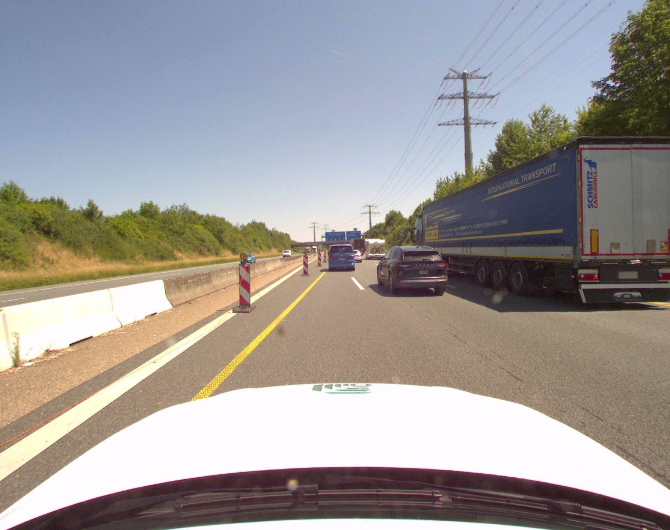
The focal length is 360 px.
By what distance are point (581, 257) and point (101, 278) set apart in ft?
123

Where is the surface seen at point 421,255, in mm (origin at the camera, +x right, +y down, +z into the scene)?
(2686, -298, 11277)

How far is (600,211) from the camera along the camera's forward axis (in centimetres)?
781

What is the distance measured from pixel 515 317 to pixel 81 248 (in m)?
45.3

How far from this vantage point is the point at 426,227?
833 inches

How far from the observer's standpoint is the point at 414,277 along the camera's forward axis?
36.9 ft

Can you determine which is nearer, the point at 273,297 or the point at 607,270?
the point at 607,270

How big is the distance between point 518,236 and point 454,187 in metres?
49.5

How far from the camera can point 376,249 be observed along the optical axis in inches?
1967

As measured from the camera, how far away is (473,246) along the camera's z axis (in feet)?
47.7

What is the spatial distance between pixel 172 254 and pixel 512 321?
190ft

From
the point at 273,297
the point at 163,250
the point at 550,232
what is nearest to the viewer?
the point at 550,232

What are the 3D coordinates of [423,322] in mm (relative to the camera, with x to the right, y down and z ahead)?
(1835, 1154, 7579)

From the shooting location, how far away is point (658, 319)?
24.2ft

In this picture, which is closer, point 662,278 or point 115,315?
point 115,315

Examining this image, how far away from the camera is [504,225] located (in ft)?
39.0

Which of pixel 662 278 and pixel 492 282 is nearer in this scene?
pixel 662 278

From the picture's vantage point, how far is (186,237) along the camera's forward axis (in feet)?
232

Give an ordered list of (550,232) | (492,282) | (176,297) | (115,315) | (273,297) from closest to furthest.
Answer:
(115,315), (550,232), (176,297), (273,297), (492,282)

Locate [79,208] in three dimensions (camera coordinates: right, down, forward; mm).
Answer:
(-32741, -7229, 46641)

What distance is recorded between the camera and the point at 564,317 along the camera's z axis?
25.5 ft

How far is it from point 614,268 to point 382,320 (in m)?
6.68

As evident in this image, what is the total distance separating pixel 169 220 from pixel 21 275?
139 ft
